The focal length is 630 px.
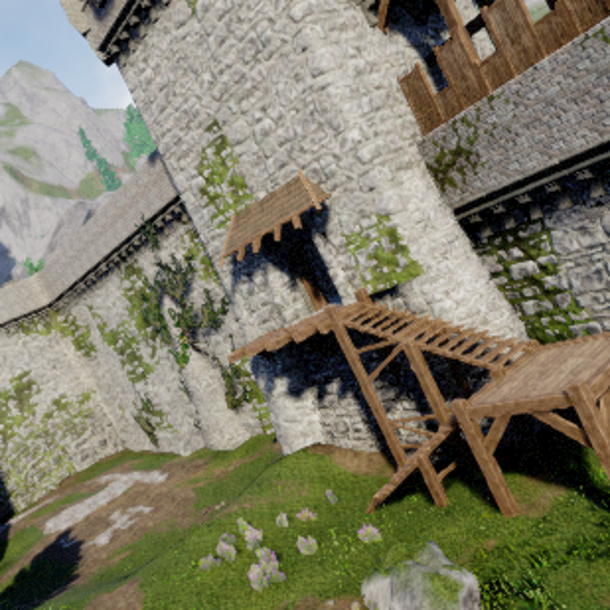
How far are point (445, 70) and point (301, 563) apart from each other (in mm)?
15823

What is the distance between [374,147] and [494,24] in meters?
4.45

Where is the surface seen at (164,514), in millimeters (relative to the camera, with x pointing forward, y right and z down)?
(30163, -7028, 10451)

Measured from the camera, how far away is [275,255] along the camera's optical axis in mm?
26007

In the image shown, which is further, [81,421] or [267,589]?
[81,421]

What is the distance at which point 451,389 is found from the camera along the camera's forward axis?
71.3ft

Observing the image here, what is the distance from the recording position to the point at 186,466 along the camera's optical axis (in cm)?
3533

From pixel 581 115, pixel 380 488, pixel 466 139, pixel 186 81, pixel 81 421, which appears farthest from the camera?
pixel 81 421

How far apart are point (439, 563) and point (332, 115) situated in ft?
45.0

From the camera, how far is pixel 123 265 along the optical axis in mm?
38544

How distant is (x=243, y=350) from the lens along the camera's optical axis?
26.5m

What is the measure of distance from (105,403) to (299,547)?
3254 cm

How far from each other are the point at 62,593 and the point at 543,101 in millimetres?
24220

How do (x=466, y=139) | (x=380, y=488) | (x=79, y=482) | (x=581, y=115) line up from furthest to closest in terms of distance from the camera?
(x=79, y=482) → (x=380, y=488) → (x=466, y=139) → (x=581, y=115)

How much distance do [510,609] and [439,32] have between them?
1982cm

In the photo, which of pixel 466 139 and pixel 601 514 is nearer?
pixel 601 514

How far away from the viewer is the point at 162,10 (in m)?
24.5

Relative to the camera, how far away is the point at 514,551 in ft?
53.1

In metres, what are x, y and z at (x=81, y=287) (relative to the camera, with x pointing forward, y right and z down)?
(42.91, -15.97, -1.26)

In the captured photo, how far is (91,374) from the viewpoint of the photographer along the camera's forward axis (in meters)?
47.9

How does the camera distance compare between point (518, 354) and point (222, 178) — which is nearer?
point (518, 354)

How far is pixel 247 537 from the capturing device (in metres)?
21.4

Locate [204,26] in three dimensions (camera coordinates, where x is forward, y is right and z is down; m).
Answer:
(23.44, -3.85, -10.14)
